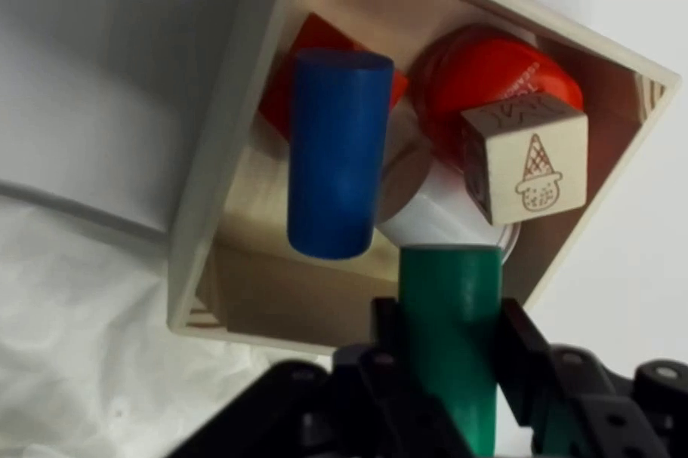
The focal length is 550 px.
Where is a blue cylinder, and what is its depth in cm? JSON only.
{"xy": [339, 158], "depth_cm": 16.3}
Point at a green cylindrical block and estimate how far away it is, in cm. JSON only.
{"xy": [455, 294], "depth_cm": 15.8}
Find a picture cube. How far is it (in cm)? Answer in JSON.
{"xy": [538, 166], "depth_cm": 16.7}
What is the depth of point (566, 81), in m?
0.190
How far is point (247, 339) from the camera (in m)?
0.192
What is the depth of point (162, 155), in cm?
21.4
